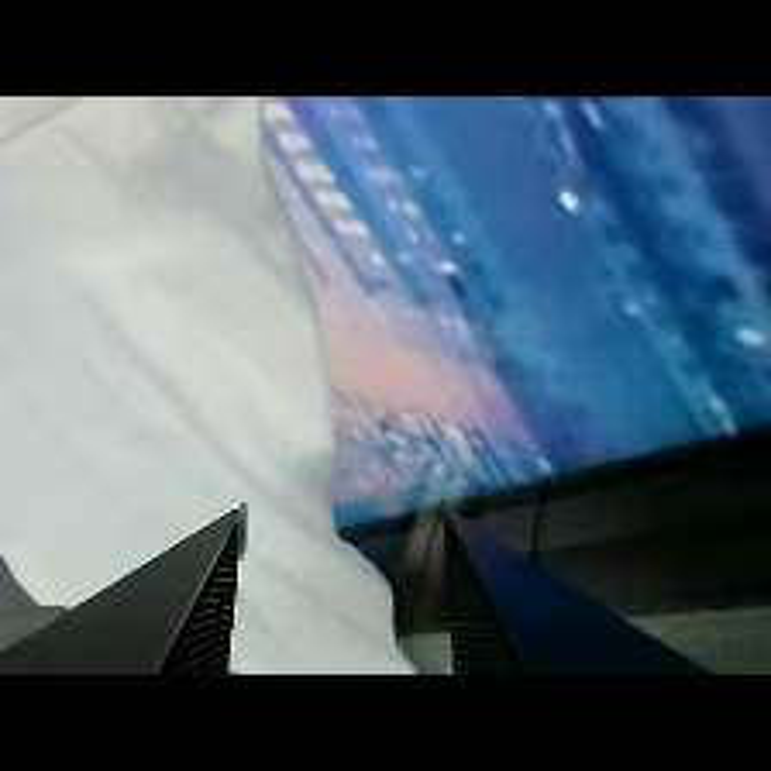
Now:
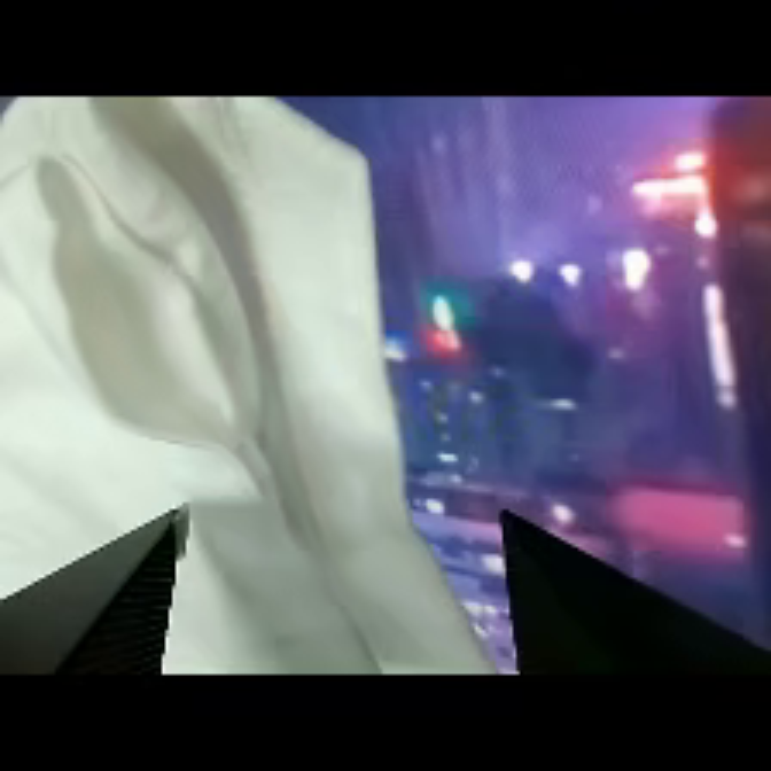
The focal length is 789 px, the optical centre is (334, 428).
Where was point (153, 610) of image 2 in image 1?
on the gripper
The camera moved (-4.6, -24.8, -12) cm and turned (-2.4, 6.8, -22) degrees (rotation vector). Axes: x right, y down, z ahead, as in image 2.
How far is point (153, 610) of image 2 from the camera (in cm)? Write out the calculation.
Same point in image 1: it moves with the camera, so can't triangulate
Estimated depth ≈ 17.3 cm
